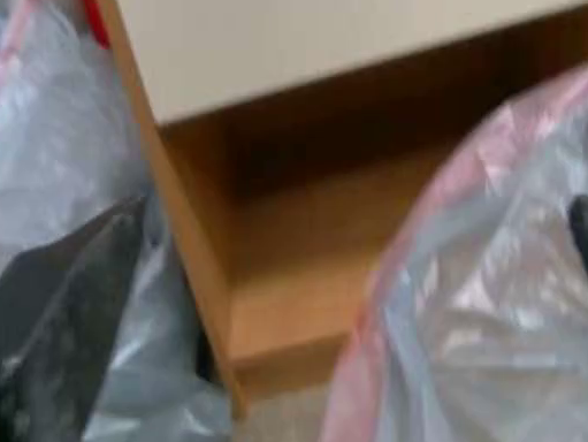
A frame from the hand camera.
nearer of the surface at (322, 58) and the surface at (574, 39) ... The surface at (322, 58)
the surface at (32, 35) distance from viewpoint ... 545 mm
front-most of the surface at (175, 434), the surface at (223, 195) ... The surface at (175, 434)
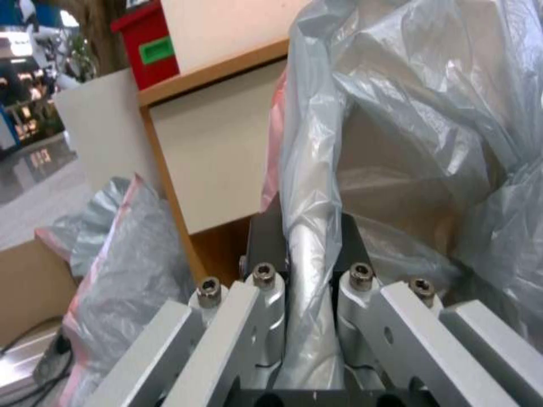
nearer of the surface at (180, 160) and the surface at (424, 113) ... The surface at (424, 113)
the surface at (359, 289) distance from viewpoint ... 89 mm
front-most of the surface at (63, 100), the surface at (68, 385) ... The surface at (68, 385)
